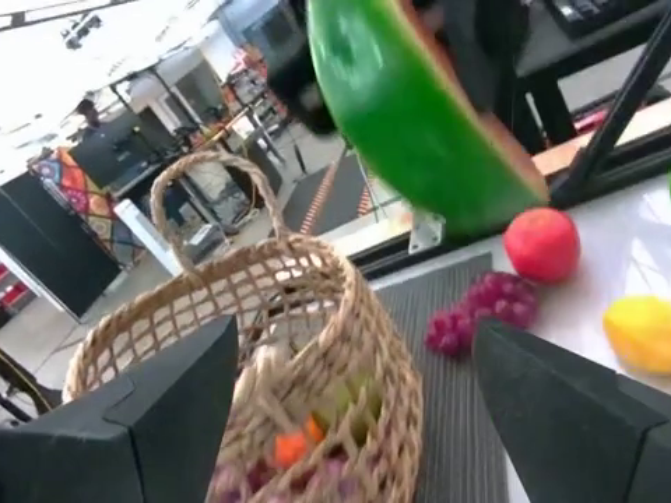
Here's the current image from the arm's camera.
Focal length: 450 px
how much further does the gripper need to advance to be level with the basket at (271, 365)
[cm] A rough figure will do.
13
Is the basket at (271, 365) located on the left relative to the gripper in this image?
yep
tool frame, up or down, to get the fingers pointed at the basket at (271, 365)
down
